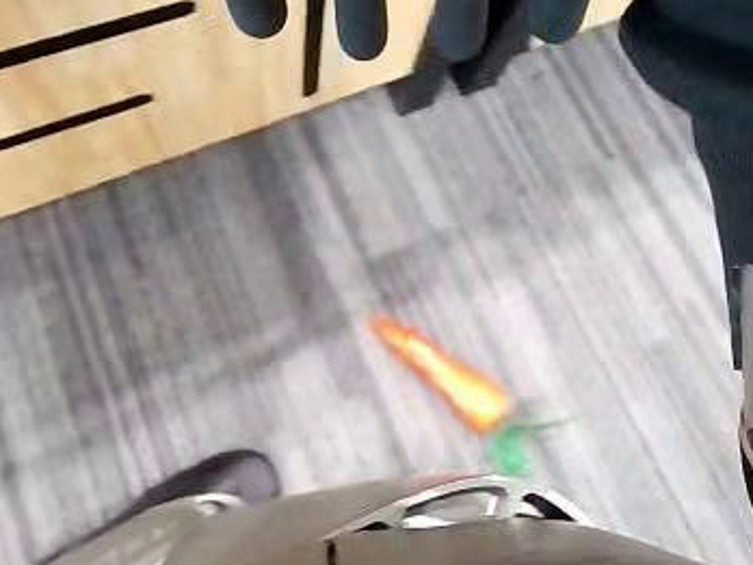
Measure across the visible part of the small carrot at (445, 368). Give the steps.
Actual span ≈ 14.2 cm
Opposite edges: (395, 320), (502, 421)
Span in pixels = √((502 - 395)² + (421 - 320)²) = 147 px
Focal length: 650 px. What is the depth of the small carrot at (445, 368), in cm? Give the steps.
Distance = focal length · actual span / span in pixels = 650 · 14.2 / 147 = 62.8 cm
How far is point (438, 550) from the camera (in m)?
0.172
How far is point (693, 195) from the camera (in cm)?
74.9
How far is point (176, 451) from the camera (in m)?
0.582
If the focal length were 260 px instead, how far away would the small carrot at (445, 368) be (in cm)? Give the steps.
Distance = focal length · actual span / span in pixels = 260 · 14.2 / 147 = 25.1 cm
